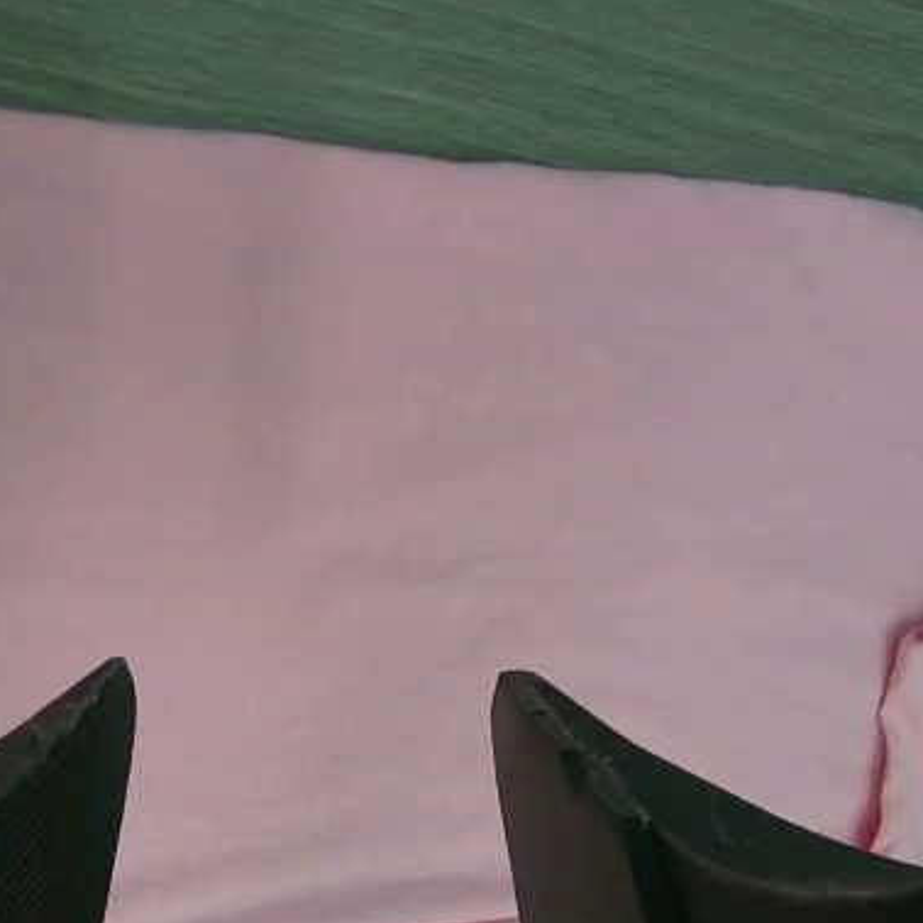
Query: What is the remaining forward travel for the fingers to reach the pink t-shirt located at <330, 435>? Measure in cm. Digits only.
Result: 12.1
